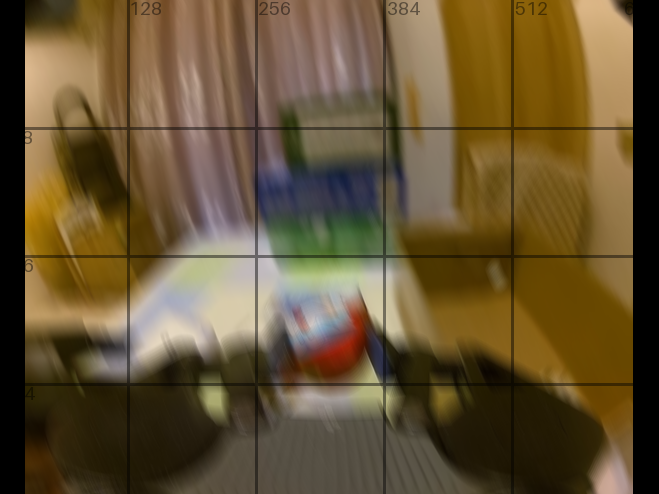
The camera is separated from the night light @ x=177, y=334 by 19.3 centimeters.
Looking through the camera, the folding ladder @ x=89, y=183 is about 129.2 centimeters away.
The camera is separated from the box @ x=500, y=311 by 38.1 centimeters.
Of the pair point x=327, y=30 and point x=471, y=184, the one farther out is point x=327, y=30.
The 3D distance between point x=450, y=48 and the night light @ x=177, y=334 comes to 76.6 centimeters.
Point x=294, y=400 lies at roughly 26.9 centimeters from the camera.
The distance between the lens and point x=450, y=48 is 49.5 centimeters.
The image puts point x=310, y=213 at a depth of 52.5 centimeters.
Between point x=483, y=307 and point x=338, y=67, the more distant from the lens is point x=338, y=67.
